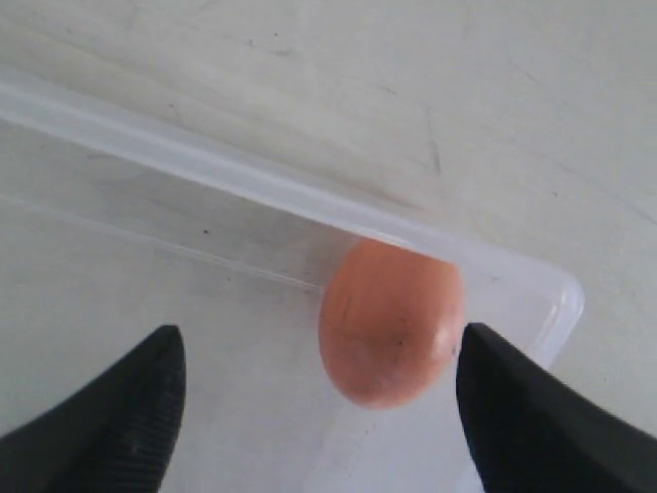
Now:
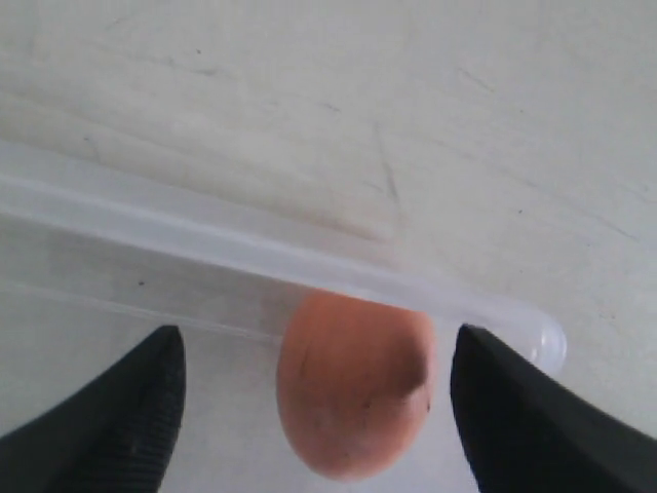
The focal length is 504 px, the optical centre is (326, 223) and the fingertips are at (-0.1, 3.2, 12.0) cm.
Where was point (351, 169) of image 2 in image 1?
[400, 146]
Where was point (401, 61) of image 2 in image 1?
[457, 53]
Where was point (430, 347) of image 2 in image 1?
[459, 297]
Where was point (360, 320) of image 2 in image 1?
[402, 272]
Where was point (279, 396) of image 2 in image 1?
[321, 336]
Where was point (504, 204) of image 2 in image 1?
[540, 186]
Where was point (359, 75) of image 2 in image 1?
[416, 63]
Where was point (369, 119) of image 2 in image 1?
[421, 103]
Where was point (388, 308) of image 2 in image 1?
[425, 259]
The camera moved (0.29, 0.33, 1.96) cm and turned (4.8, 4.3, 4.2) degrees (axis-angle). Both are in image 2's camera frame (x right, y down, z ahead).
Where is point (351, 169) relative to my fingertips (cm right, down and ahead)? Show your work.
In image 1: (400, 146)
Lens distortion: small
With the camera's turn undone = (400, 146) rotated by (-4.8, -4.3, -4.2) degrees = (357, 185)
Shift in y = 185 - 169 = 16 px
Pixels from centre = 185 - 223 = -38 px
Depth = (focal length * move down - pixels from centre * move ahead) / shift = (504 * 0.33 - (-38) * 1.96) / 16 = (166.32 - (-74.48)) / 16 = 240.8 / 16 = 15.1 cm
Right of the camera = (x - centre x) * depth / focal length = (351 - 326) * 15.1 / 504 = 0.7 cm
Down from the camera = (y - centre y) * depth / focal length = (169 - 223) * 15.1 / 504 = -1.6 cm
Offset = (right, down, depth) - fingertips = (0.7, -1.6, 15.1) - (-0.1, 3.2, 12.0) = (0.8, -4.8, 3.1) cm
Would closing now pinch that exact spot? no
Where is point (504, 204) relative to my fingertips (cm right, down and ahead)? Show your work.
In image 1: (540, 186)
Lens distortion: small
With the camera's turn undone = (540, 186) rotated by (-4.8, -4.3, -4.2) degrees = (494, 215)
Shift in y = 215 - 204 = 11 px
Pixels from centre = 215 - 223 = -8 px
Depth = (focal length * move down - pixels from centre * move ahead) / shift = (504 * 0.33 - (-8) * 1.96) / 11 = (166.32 - (-15.68)) / 11 = 182 / 11 = 16.5 cm
Right of the camera = (x - centre x) * depth / focal length = (504 - 326) * 16.5 / 504 = 5.8 cm
Down from the camera = (y - centre y) * depth / focal length = (204 - 223) * 16.5 / 504 = -0.6 cm
Offset = (right, down, depth) - fingertips = (5.8, -0.6, 16.5) - (-0.1, 3.2, 12.0) = (5.9, -3.8, 4.5) cm
Would closing now pinch that exact spot? no
